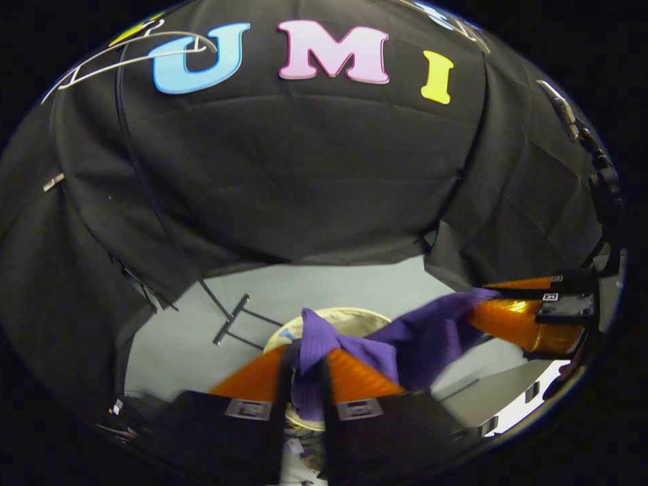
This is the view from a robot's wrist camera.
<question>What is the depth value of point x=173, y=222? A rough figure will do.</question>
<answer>67 centimeters</answer>
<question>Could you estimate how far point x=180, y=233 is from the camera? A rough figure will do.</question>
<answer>71 centimeters</answer>
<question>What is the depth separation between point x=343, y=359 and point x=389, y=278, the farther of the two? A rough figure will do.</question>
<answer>103 centimeters</answer>
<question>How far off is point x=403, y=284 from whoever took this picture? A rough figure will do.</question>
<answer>113 centimeters</answer>
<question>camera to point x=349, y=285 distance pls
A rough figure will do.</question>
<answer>110 centimeters</answer>
